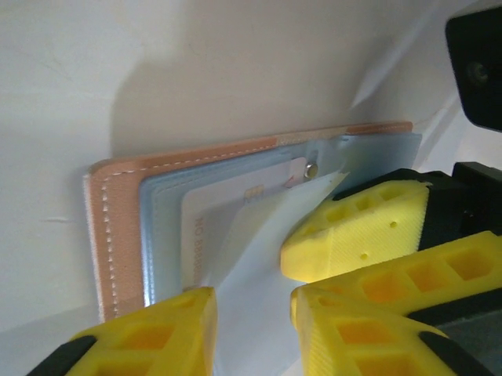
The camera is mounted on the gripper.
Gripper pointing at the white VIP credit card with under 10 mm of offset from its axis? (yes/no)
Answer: No
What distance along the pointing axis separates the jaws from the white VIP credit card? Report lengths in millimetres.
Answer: It's 12 mm.
